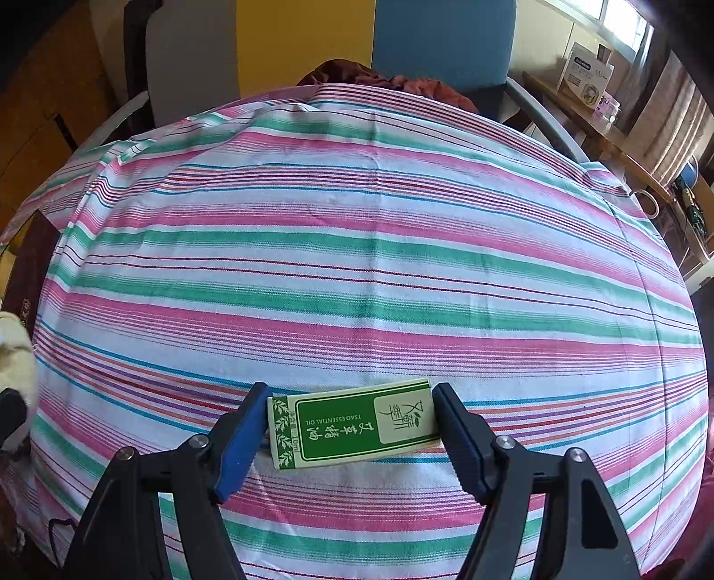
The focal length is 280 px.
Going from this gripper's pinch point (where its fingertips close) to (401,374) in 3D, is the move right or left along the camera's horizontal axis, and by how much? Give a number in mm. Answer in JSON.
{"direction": "right", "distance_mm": 26}

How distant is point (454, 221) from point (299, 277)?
0.396 feet

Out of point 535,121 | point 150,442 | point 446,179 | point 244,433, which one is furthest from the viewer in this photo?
point 535,121

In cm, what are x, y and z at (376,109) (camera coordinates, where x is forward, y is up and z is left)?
(23.3, 21.4, -2.7)

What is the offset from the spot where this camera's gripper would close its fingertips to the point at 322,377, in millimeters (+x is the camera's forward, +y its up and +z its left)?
(10, 2, 16)

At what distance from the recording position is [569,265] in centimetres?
17.9

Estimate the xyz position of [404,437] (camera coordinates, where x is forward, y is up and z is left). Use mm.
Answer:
(100, -50, -21)

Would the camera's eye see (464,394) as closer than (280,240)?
Yes

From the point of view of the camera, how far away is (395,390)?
108 millimetres

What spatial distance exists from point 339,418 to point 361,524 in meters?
0.064

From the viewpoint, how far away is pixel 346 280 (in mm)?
164

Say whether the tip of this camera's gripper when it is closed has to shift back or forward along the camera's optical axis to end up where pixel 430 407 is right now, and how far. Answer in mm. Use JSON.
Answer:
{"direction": "back", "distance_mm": 24}

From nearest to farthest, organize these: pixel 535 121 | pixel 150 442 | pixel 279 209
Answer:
pixel 150 442, pixel 279 209, pixel 535 121

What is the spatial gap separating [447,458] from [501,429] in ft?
0.120

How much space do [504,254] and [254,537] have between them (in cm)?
24.1

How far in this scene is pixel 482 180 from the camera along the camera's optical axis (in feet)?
0.695

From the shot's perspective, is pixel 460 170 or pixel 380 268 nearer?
pixel 380 268

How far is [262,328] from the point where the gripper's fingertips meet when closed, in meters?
0.061

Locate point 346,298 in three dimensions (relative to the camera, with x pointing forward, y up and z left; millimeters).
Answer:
(159, 8, 3)

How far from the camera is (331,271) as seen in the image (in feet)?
0.544

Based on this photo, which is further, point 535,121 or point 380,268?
point 535,121

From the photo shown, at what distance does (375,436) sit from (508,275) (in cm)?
14.4

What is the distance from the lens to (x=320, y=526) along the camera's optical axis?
10.5 centimetres

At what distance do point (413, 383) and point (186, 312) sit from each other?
137mm

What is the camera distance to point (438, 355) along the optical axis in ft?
0.479

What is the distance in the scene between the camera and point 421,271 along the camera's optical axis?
0.551 feet

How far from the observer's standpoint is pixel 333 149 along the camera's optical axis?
0.217 metres
